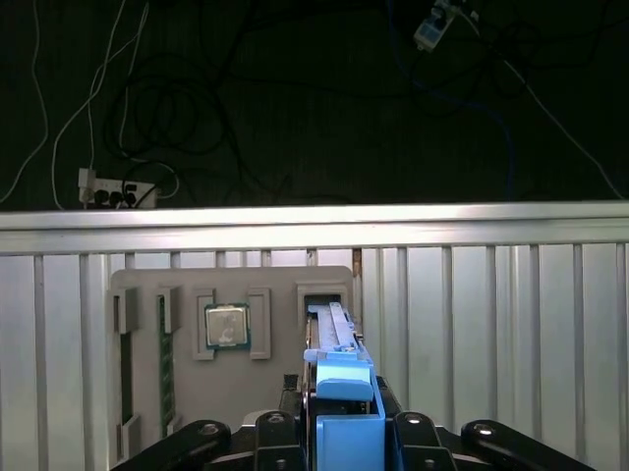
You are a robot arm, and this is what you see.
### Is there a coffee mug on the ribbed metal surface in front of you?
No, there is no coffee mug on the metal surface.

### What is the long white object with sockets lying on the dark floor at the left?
A power strip.

### How wide is the processor chip @ x=225, y=327 from the gripper's point of view in millimetres? A rough figure will do. Reply in plain English.
The breadth of the processor chip @ x=225, y=327 is about 35 millimeters.

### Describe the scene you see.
A grey holder with slots and raised supports sits on a ribbed silver metal surface, holding a small square metallic-topped part and a green-edged board. Blue and black gripper parts reach in from the bottom of the view. Beyond the metal edge is a dark floor with tangled cables and white electrical sockets.

